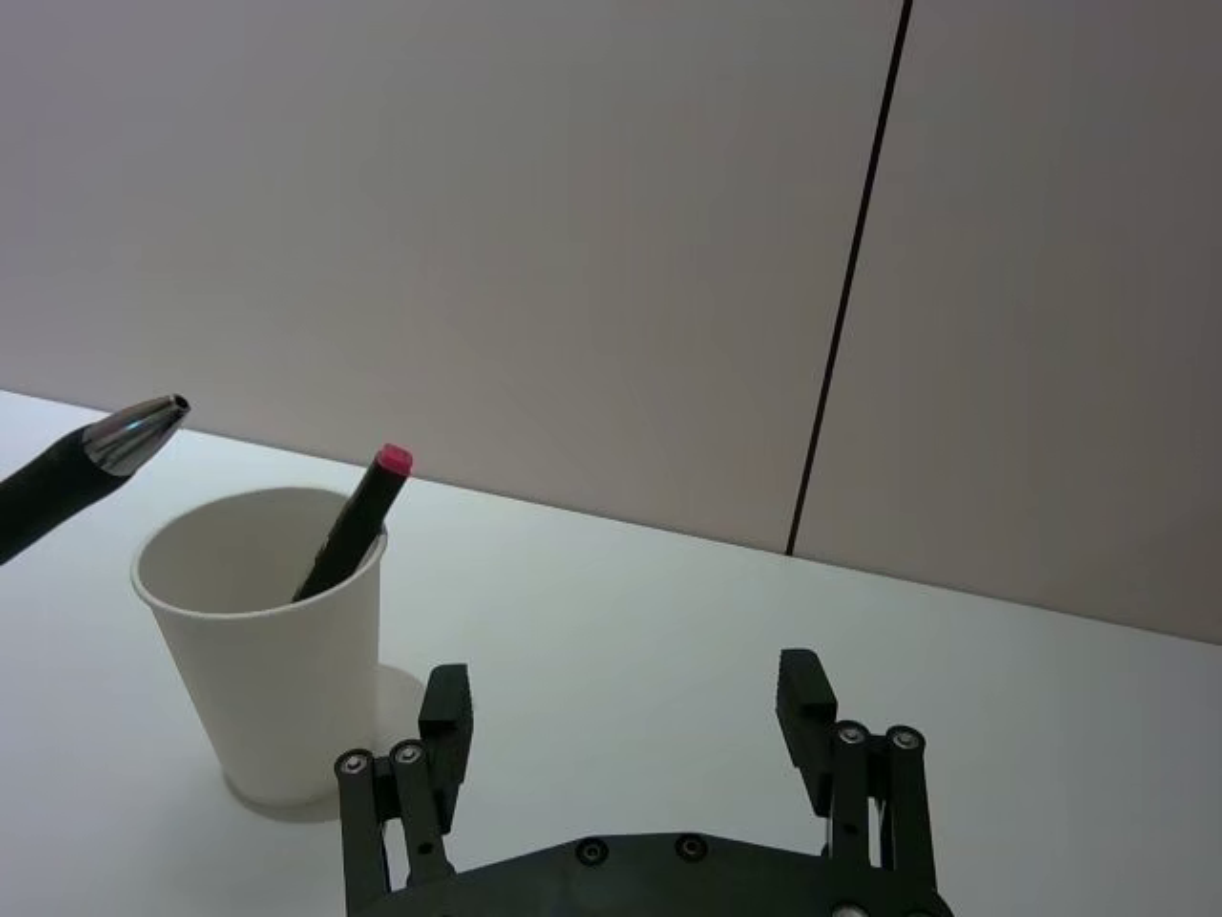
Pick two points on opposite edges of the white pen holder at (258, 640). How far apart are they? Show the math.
Real size ≈ 7.7 cm
Edge pixels: (187, 687), (379, 594)
Size in the image = sqrt((379 - 187)^2 + (687 - 594)^2) = 213 px
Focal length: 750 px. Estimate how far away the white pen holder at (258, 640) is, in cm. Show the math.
Depth = focal length * real size / size in the image = 750 * 7.7 / 213 = 27.1 cm
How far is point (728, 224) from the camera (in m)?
0.415
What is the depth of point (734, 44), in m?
0.375
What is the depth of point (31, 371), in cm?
60.0
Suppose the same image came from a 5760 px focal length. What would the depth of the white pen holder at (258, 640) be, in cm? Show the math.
Depth = focal length * real size / size in the image = 5760 * 7.7 / 213 = 208.2 cm
